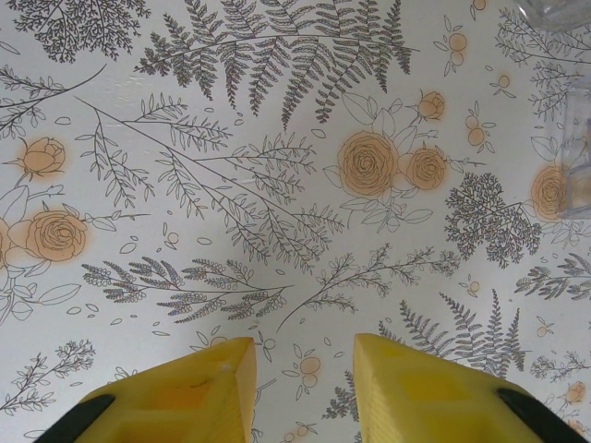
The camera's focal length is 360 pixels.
Input: For the spot at (283, 333) and the spot at (63, 126), whose distance to the camera is larger?
Output: spot at (283, 333)
Input: Which of the spot at (59, 114) and the spot at (233, 370) is at the front, depth-wise?
Output: spot at (233, 370)
Input: How far is the spot at (82, 84) from me, looking through this camera? In m, please.
Output: 0.178
Input: Measure the straight-line distance from the spot at (283, 333) to the spot at (59, 114). In m, please.
Output: 0.168
Input: Depth of the spot at (102, 122) from the viewer? In m, please.
Output: 0.182
Input: Depth of the spot at (168, 149) from the viewer? In m, please.
Output: 0.191
